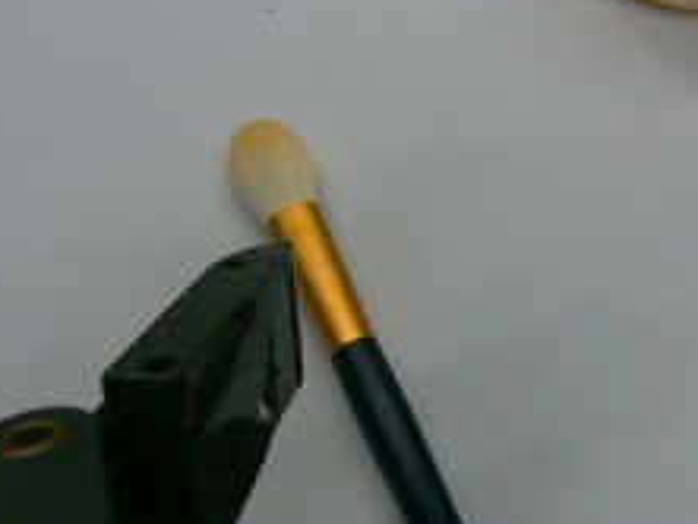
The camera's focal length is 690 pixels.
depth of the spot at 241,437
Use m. 0.083
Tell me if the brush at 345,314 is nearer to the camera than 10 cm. No.
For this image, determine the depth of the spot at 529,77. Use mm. 238
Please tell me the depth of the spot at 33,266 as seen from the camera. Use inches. 8.1
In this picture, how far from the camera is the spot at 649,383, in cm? 17.5
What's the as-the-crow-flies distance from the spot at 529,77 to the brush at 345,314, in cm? 11.7
